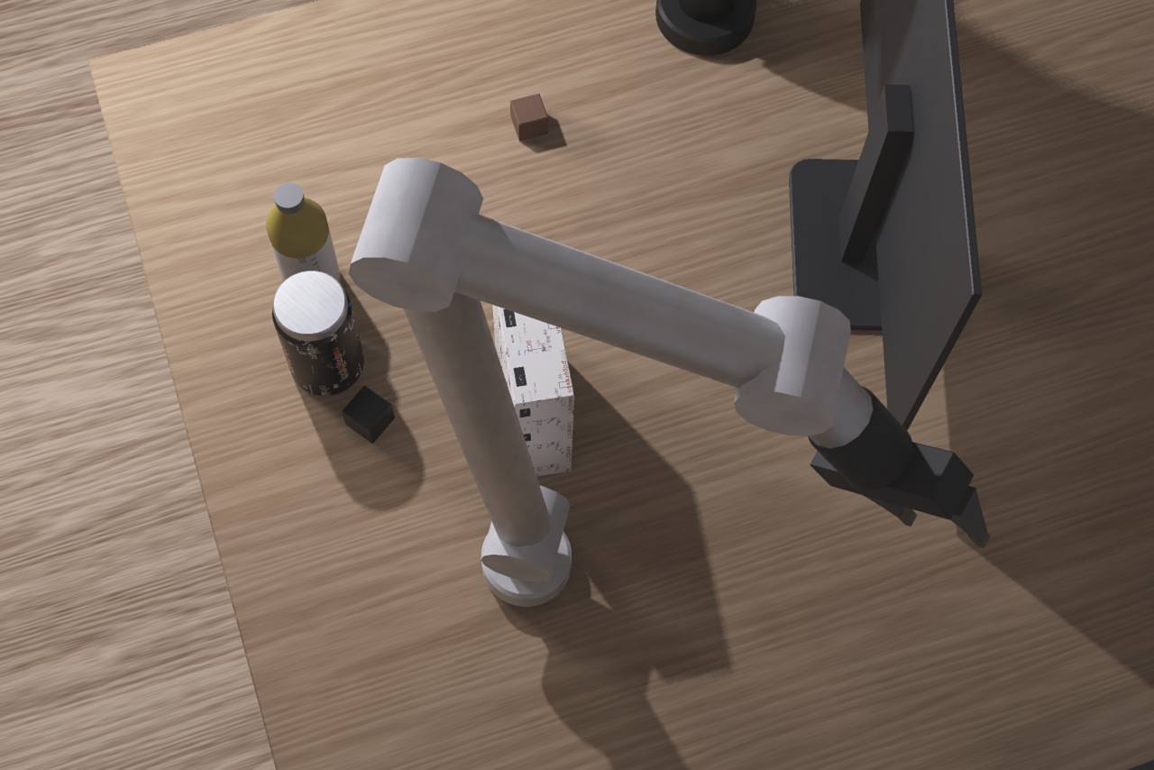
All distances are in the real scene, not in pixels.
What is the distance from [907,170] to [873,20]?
279 mm

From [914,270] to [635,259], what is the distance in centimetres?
37.6

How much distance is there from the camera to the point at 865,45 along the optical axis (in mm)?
1840

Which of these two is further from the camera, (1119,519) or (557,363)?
(1119,519)

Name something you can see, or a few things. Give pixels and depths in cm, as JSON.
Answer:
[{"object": "monitor", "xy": [897, 204], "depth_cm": 164.6}, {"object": "cube", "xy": [529, 117], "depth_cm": 185.8}]

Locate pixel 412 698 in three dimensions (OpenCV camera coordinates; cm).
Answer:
(-16.7, 31.7, 161.6)

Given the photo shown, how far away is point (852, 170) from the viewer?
186.8cm

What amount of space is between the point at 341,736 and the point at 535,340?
0.444 meters

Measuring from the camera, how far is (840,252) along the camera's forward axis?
1.823 metres

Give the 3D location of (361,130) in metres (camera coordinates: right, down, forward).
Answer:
(-0.255, -0.302, 1.889)

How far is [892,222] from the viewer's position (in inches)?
65.78

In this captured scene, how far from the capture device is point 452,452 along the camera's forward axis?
1726 mm

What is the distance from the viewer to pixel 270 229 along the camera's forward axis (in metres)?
1.674

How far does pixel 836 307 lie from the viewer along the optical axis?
1795 millimetres

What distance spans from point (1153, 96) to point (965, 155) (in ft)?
2.182

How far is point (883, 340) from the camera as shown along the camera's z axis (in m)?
1.699

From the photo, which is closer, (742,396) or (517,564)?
(742,396)

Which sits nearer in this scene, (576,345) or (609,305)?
(609,305)
